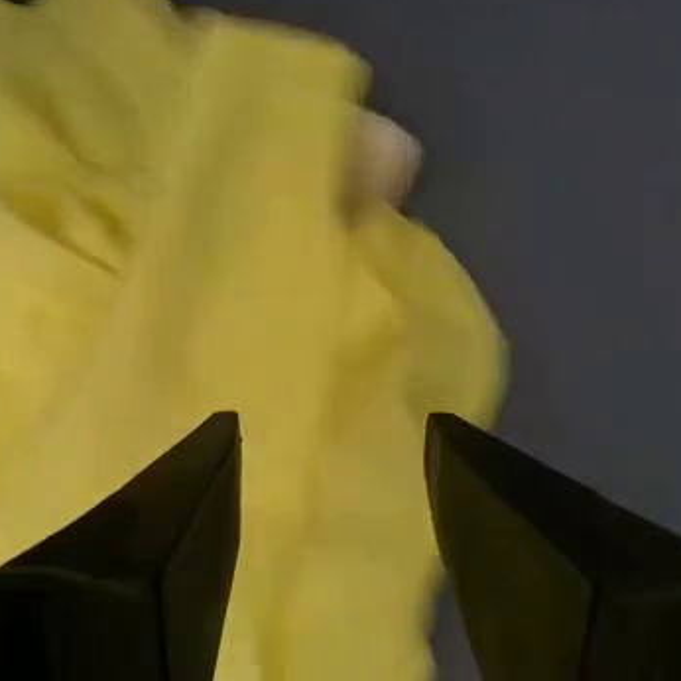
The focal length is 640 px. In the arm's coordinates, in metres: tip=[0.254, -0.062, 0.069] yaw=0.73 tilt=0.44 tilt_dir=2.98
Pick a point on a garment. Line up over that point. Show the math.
Garment: at (97, 274)
Spot straight below the gripper: (381, 391)
Error right in the image ≈ -0.088 m
Error up in the image ≈ 0.034 m
Image right, in the arm's axes = (cos(yaw), sin(yaw)) = (cos(0.73), sin(0.73)) = (0.745, 0.667)
Image up, in the arm's axes = (-sin(yaw), cos(yaw)) = (-0.667, 0.745)
Move = error right × image right + error up × image up = -0.088 × (0.745, 0.667) + 0.034 × (-0.667, 0.745) = (-0.088, -0.033) m
Target = tip + move = (0.254, -0.062) + (-0.088, -0.033) = (0.166, -0.095) m
Distance to move = √((-0.088)² + (-0.033)²) = 0.094 m
Already lined up (within 0.02 m)? 0.094 ≥ 0.02, so no
